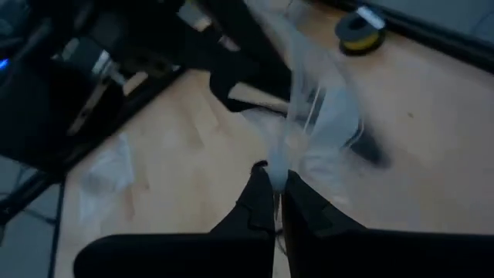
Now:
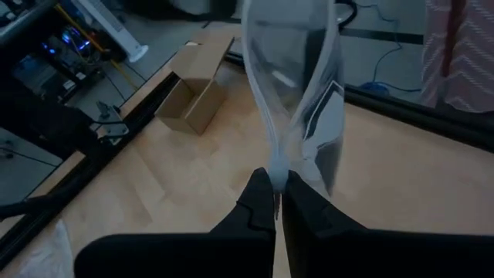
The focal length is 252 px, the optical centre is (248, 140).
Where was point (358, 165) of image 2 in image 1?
[440, 131]
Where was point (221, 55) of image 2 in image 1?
out of view
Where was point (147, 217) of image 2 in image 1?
[200, 143]
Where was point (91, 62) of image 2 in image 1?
out of view
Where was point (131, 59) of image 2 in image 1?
out of view
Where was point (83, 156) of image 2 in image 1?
[146, 76]
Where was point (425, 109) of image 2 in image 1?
out of view
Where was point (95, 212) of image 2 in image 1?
[153, 130]
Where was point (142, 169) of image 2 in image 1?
[199, 98]
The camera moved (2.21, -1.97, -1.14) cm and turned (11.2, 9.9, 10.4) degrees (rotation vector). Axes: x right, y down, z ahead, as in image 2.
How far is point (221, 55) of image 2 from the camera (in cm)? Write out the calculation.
In image 1: out of view, so can't triangulate
Depth by eye ≈ 48.4 cm
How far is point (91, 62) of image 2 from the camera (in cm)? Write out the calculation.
In image 1: out of view, so can't triangulate
Depth by eye ≈ 322.8 cm
